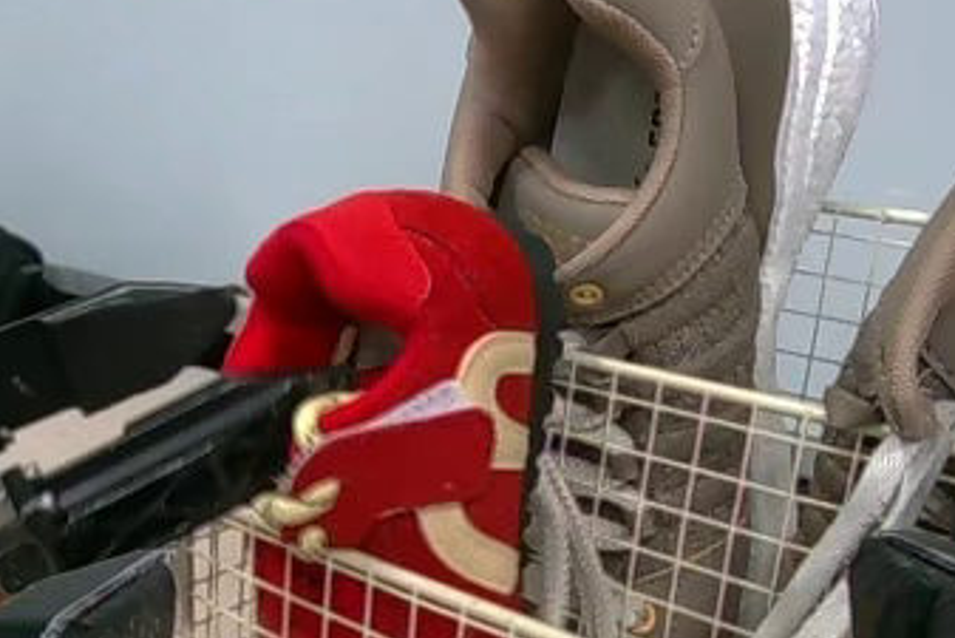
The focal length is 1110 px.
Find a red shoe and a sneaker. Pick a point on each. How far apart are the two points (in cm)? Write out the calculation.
Red shoe: pixel (412, 472), depth ≈ 23.1 cm
Sneaker: pixel (664, 89), depth ≈ 25.6 cm
Difference in the image plane ≈ 10.7 cm
Depth difference = 25.6 - 23.1 = 2.5 cm
Straight-line distance = √(difference in the image plane² + depth difference²) = √(10.7² + 2.5²) = 11.0 cm
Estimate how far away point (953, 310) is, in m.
0.224
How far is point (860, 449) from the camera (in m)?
0.257
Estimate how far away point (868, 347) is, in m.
0.232
